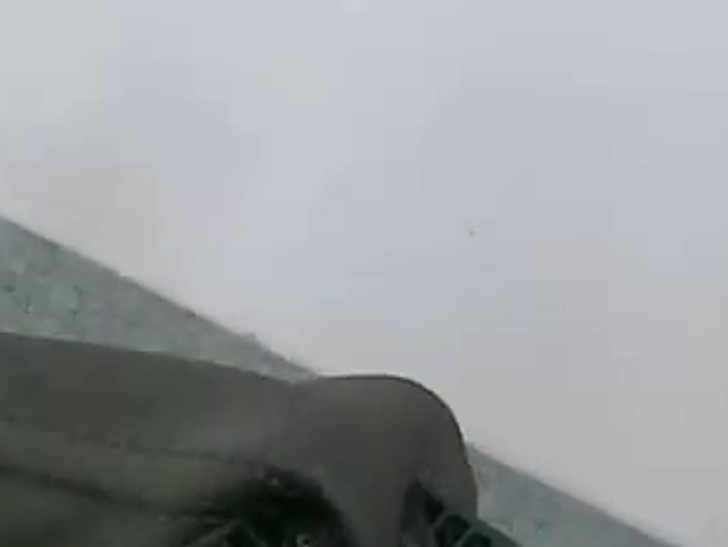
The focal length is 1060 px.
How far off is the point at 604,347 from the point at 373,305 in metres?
0.137

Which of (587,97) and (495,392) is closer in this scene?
(587,97)

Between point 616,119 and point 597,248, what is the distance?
0.078 metres

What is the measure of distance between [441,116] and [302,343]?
17.1 centimetres

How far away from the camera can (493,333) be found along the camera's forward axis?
614 millimetres

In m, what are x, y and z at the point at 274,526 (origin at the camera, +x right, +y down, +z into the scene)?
(-0.010, 0.029, 0.121)

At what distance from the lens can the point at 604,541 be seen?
1.997 ft

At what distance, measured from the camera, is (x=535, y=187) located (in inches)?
22.04

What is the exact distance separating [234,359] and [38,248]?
119mm

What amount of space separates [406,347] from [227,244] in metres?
0.120

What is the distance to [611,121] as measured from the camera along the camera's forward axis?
532 mm

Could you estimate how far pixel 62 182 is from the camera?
23.62 inches

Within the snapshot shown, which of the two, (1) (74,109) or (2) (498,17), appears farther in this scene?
(1) (74,109)

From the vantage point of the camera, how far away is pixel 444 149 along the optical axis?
55.6 centimetres

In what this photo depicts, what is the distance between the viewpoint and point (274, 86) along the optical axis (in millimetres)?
551

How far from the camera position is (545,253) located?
58.0 cm

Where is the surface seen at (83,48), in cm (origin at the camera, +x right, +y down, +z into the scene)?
(-14.1, -11.3, 55.5)

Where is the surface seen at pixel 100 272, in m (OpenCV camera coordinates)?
(-0.143, 0.000, 0.592)

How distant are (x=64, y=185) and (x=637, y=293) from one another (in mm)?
322

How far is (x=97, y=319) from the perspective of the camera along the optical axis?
56.7 centimetres
